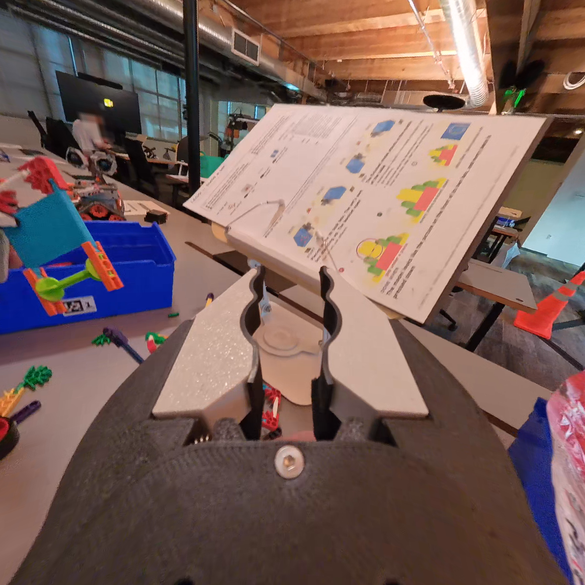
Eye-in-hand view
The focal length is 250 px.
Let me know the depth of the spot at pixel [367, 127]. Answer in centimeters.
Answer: I'd say 37.3 cm.
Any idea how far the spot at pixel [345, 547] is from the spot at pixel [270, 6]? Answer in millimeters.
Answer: About 6834 mm apart.
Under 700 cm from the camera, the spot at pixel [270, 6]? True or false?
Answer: true
